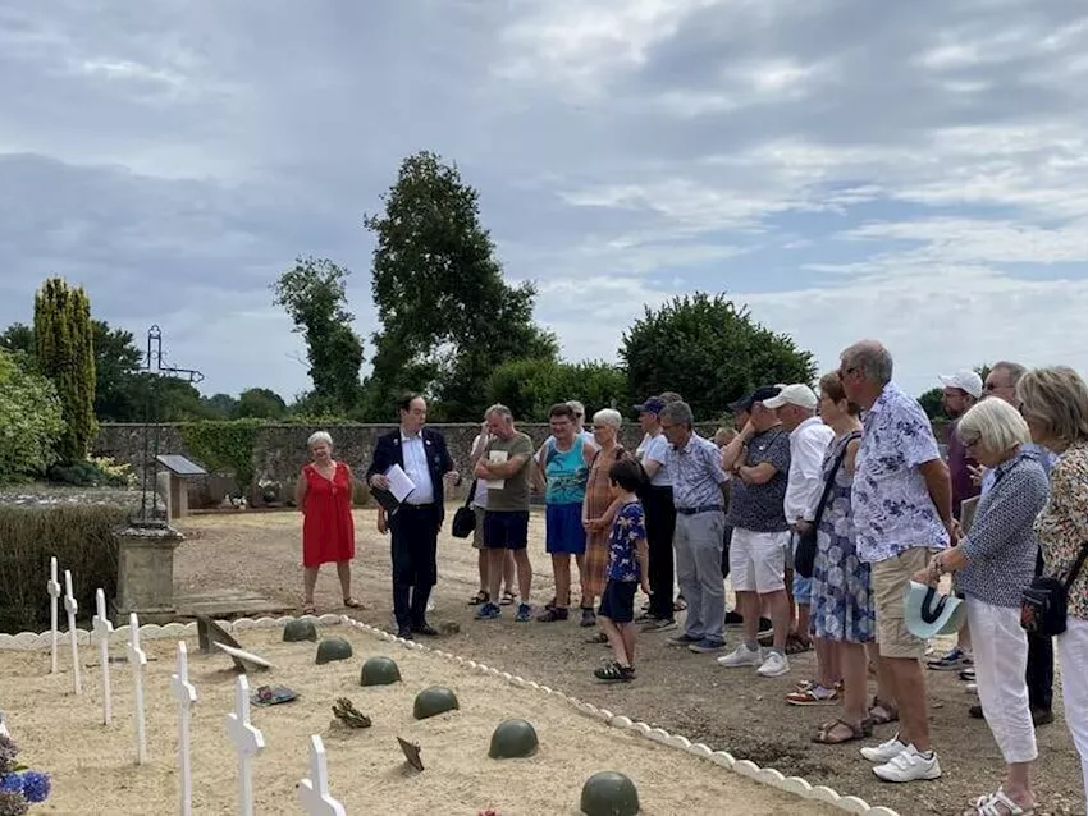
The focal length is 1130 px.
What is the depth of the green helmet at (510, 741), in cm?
491.8
